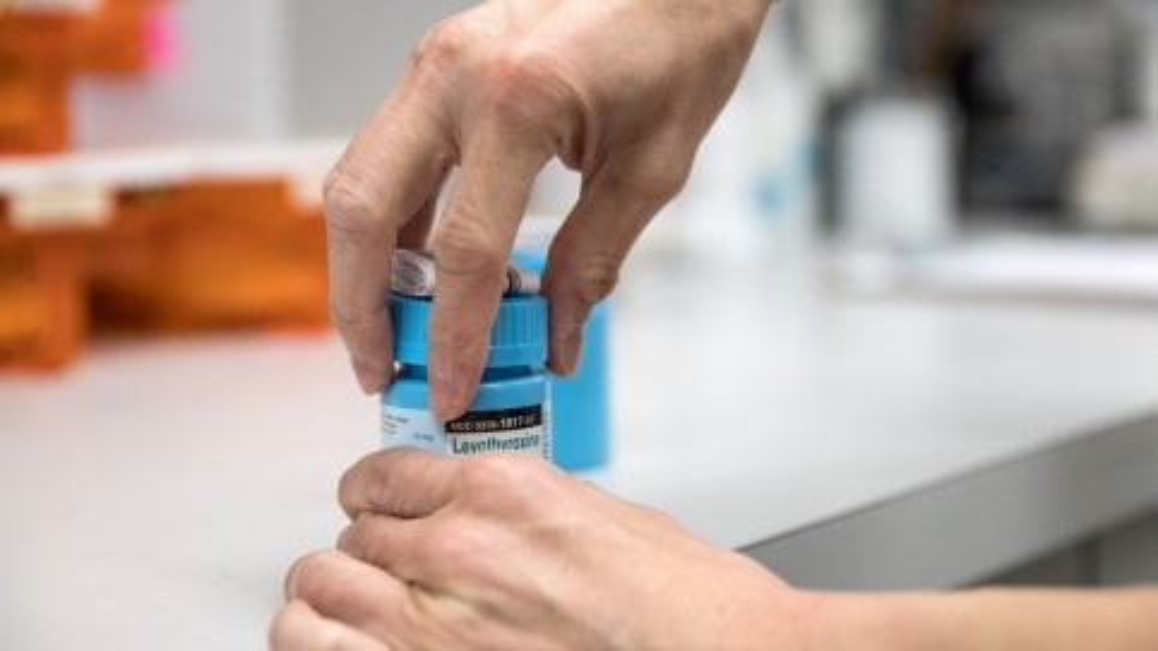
Q1. Can you see whether the orange crate @ (212, 260) or the white label on bottle @ (469, 431) is farther from the camera?
A1. The orange crate

Q2. Can you see whether the blue bottle cap @ (503, 337) or the blue medication bottle @ (580, 390) is farther from the camera?
A2. The blue medication bottle

Q3. Can you see whether the spot at pixel (844, 87) or the spot at pixel (484, 114) is farther from the camera?
A3. The spot at pixel (844, 87)

Q4. Can you see whether the spot at pixel (49, 212) or the spot at pixel (1130, 219) is farther from the camera?
A4. The spot at pixel (1130, 219)

